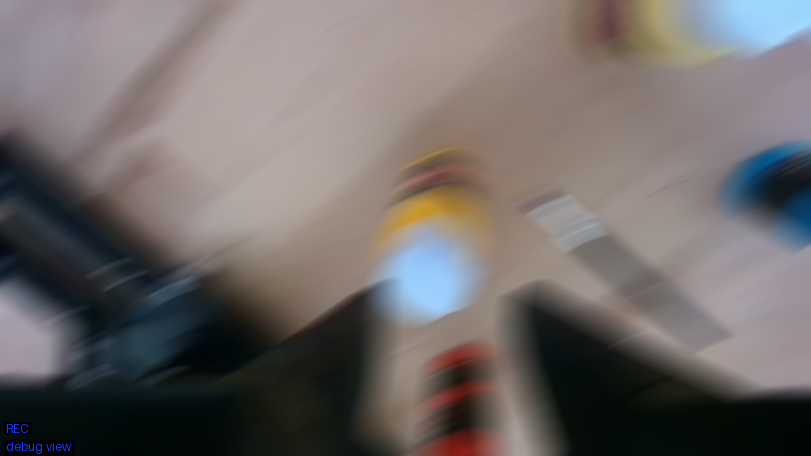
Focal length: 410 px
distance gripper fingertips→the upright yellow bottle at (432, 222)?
about 1.3 inches
